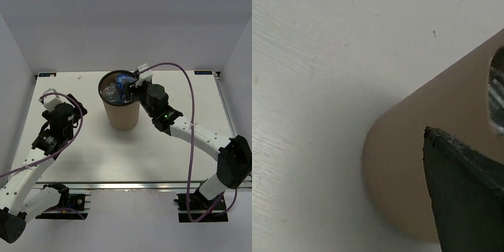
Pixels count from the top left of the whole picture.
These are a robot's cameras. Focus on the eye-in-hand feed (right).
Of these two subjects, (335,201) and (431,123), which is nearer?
(431,123)

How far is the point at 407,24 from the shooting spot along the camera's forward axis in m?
0.519

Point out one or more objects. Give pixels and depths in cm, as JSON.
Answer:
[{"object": "bin", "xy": [442, 100], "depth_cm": 31.6}]

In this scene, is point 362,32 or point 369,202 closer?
point 369,202

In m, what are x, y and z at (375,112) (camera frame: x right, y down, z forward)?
(-0.004, -0.016, 0.464)

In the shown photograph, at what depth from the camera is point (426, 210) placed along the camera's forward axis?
356mm

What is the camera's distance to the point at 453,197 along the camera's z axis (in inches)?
4.70

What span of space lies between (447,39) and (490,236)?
0.481 meters

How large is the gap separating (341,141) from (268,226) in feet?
0.383

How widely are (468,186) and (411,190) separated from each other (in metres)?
0.256

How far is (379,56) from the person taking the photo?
0.483 m

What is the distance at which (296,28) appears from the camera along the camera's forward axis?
0.432m

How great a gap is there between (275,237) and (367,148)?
0.435 feet

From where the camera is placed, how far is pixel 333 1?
465mm

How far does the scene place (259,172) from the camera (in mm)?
380

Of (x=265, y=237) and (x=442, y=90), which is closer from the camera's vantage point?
(x=442, y=90)

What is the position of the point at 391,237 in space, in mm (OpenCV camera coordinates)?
(13, 119, 442)

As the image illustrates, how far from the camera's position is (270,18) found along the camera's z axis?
41.8cm
